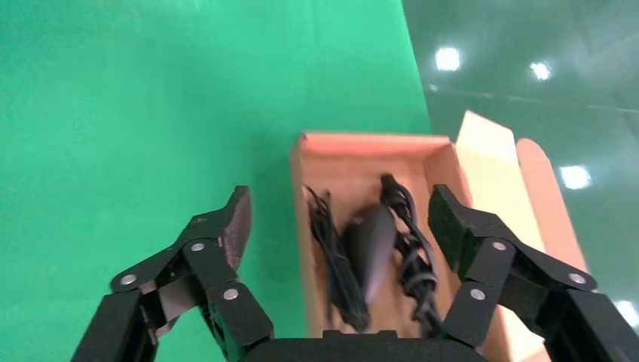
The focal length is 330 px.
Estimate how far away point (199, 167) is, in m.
0.31
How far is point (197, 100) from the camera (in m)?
0.33
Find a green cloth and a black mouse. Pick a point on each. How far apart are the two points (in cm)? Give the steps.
Green cloth: pixel (165, 93), depth ≈ 32.0 cm
Black mouse: pixel (369, 234), depth ≈ 30.7 cm
Gap across the image ≈ 23.9 cm
Depth gap = 32.0 - 30.7 = 1.3 cm
Straight-line distance = sqrt(gap across the image^2 + depth gap^2) = sqrt(23.9^2 + 1.3^2) = 23.9 cm
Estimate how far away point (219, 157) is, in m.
0.32
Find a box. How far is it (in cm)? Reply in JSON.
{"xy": [496, 173], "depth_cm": 42.7}
